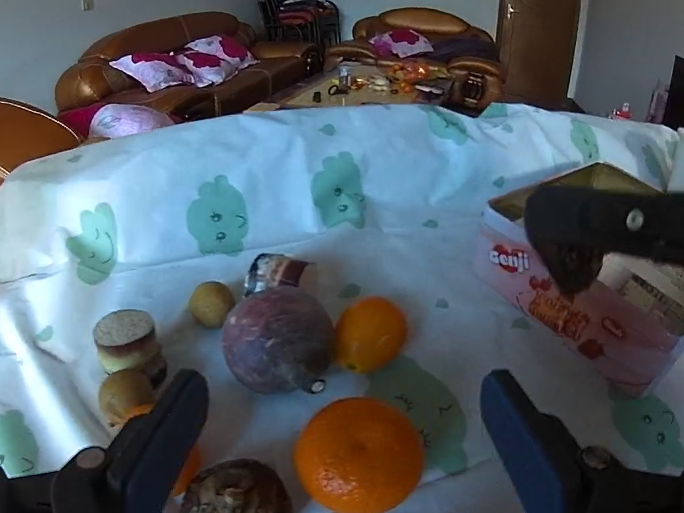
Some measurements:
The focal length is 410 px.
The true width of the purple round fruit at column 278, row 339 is 49 mm.
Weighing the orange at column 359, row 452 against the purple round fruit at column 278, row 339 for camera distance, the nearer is the orange.
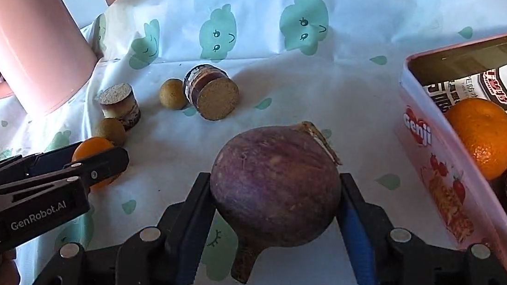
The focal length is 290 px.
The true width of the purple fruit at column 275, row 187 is 44 mm.
